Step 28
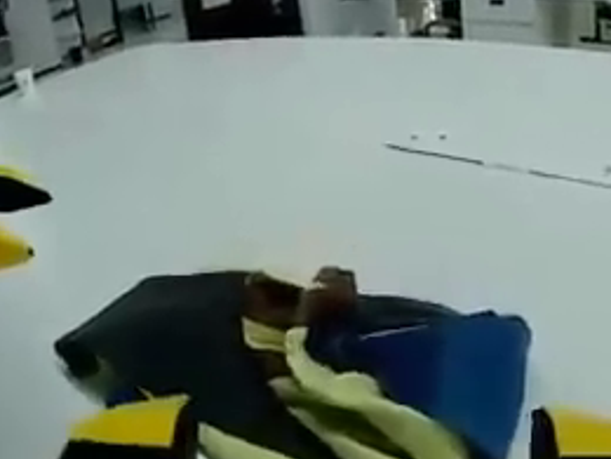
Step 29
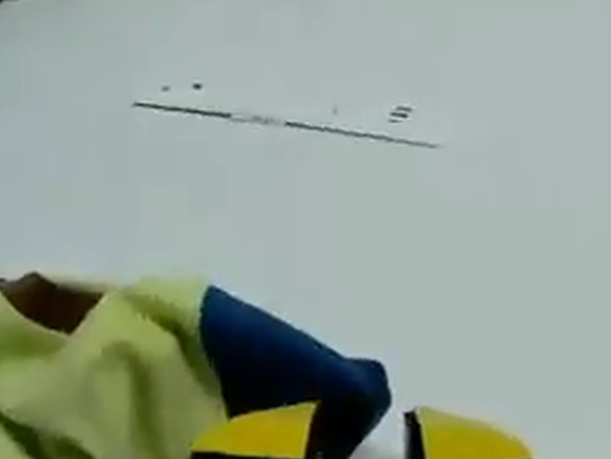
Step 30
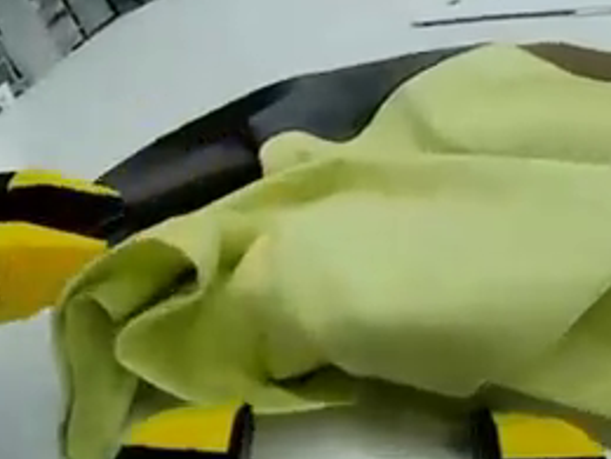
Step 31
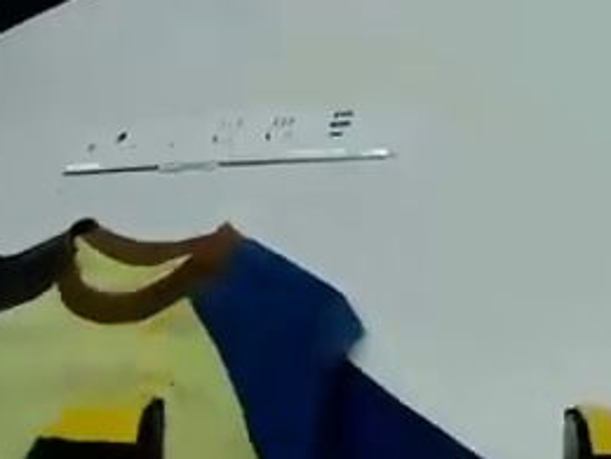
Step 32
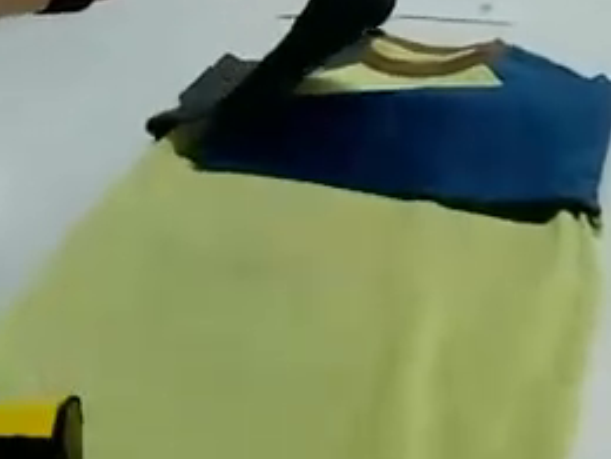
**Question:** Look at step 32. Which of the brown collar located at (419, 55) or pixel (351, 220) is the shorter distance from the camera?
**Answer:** pixel (351, 220)

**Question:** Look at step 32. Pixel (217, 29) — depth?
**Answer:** approx. 23.5 inches

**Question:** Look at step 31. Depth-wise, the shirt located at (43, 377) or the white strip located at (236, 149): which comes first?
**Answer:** the shirt

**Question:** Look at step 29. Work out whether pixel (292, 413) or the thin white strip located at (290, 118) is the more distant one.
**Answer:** the thin white strip located at (290, 118)

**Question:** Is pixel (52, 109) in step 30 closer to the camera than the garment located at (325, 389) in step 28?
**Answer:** nope

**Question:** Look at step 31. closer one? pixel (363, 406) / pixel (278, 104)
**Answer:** pixel (363, 406)

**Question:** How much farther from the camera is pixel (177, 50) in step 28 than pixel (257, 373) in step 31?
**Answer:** 52.7 inches

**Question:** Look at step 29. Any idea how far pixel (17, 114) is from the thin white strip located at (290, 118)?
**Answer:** approx. 13.4 inches

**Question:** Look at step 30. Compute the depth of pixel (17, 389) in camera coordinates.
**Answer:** approx. 9.1 inches

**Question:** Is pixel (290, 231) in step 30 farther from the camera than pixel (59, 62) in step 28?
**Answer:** nope

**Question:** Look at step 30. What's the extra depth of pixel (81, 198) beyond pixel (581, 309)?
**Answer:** approx. 3.3 inches

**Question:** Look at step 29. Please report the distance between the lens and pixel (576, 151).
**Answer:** approx. 11.6 inches

